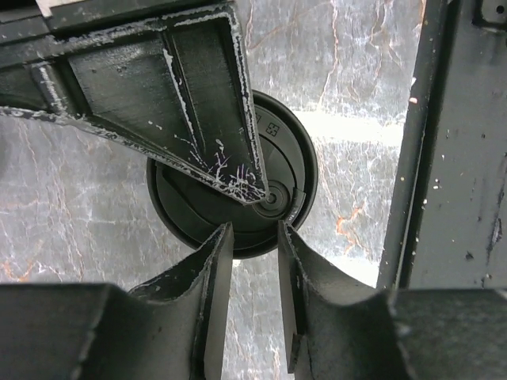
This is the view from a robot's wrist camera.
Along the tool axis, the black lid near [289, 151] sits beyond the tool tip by 3.4 centimetres.
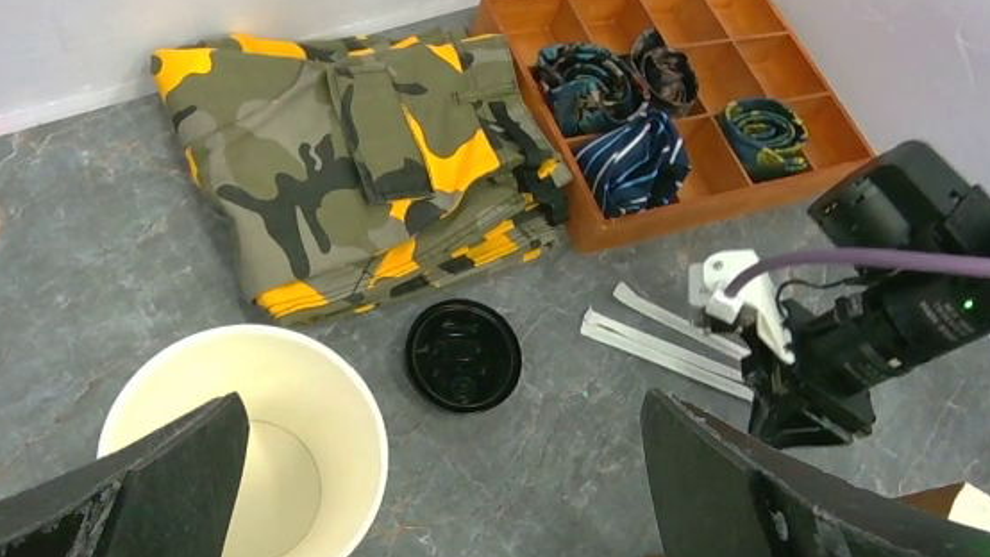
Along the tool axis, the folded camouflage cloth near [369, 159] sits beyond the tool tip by 36.9 centimetres.
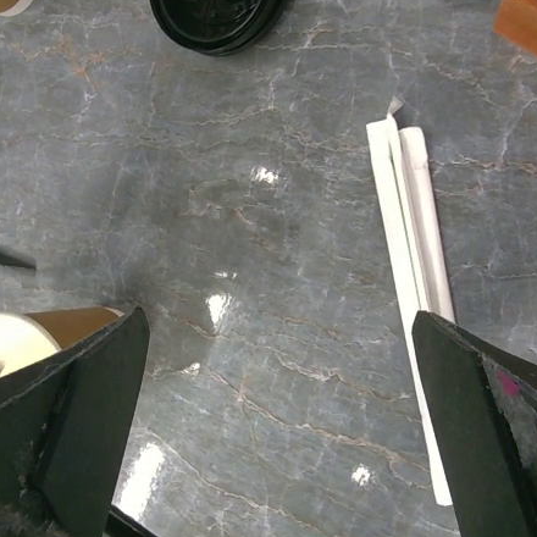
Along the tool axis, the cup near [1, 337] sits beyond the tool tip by 6.4 centimetres.
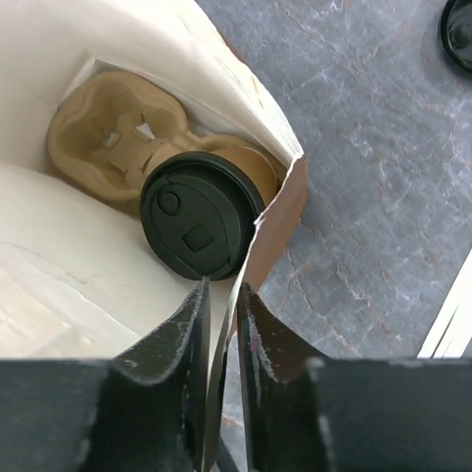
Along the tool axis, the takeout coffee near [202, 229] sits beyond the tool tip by 8.0 centimetres.
